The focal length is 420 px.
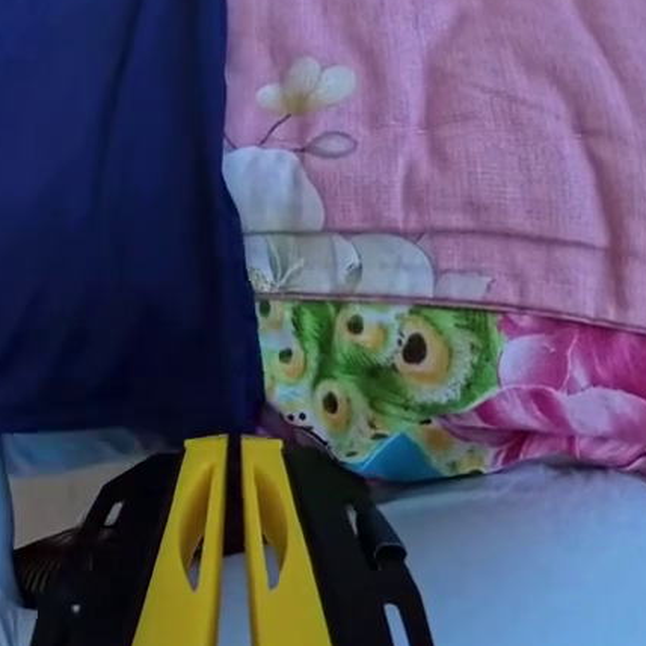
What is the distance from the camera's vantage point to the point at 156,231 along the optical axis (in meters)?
0.20

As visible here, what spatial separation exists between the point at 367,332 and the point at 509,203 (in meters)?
0.07

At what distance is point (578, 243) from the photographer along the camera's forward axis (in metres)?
0.14

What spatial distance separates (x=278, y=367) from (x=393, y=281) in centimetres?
6.6

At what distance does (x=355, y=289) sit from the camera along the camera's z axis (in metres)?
0.18

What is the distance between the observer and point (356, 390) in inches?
7.22

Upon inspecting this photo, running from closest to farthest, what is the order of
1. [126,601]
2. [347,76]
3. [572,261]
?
1. [126,601]
2. [572,261]
3. [347,76]

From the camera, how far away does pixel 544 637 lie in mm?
132

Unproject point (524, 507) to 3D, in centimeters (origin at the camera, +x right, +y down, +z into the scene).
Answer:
(9.4, 7.5, 16.9)

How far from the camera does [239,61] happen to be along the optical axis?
191mm

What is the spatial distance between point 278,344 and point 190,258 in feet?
0.19

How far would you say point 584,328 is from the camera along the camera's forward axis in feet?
0.48

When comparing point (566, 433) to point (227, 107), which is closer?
point (566, 433)

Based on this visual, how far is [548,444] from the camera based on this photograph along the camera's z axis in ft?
0.54

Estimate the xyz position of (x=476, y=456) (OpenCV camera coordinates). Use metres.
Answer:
(0.073, 0.057, 0.185)

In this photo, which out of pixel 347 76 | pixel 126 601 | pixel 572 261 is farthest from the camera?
pixel 347 76

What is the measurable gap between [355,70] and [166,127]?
0.10m

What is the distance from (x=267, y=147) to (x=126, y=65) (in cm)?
11.5

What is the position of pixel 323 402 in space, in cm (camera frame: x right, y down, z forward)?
(0.1, 3.5, 19.1)

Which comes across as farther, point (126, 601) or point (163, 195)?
point (163, 195)

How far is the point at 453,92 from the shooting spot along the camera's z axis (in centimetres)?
15.8

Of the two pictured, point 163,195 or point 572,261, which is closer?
point 572,261

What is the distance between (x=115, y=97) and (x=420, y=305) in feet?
0.65
